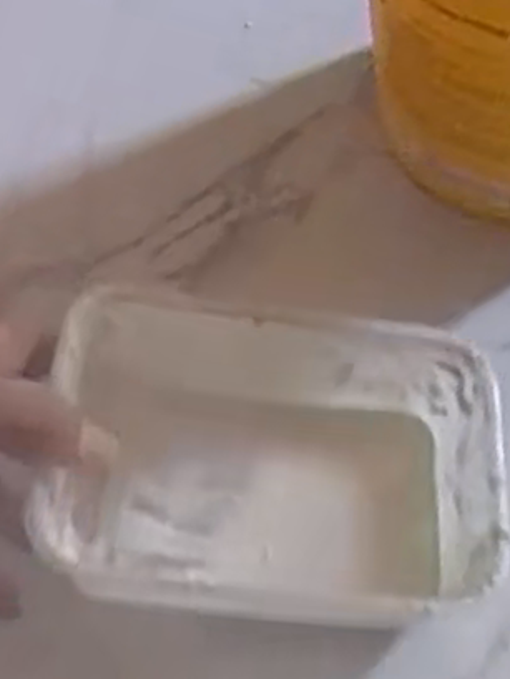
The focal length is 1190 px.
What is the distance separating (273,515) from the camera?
50.0 centimetres

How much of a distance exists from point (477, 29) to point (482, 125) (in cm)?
6.3

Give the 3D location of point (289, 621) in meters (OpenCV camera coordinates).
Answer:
(0.014, 0.108, 0.469)

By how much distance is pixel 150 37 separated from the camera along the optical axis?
2.585 ft

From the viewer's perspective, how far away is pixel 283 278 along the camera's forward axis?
0.59m

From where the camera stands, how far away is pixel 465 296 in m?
0.57

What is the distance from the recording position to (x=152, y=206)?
23.41 inches

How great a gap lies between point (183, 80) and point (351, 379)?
38.4 centimetres

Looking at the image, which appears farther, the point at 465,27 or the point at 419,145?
the point at 419,145

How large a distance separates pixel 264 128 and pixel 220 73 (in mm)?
220

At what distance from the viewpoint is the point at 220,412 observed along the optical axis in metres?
0.52

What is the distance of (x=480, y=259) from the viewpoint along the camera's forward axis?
0.58 metres

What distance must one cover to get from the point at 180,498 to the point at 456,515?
0.11m

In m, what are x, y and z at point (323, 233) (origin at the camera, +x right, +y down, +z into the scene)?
(0.034, -0.053, 0.595)

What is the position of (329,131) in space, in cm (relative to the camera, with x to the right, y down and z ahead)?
(3.8, -10.7, 60.7)

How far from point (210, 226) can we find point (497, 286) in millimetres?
143

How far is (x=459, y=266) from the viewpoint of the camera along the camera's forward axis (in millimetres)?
578

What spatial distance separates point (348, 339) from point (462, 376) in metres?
0.05

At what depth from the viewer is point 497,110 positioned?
1.681 ft
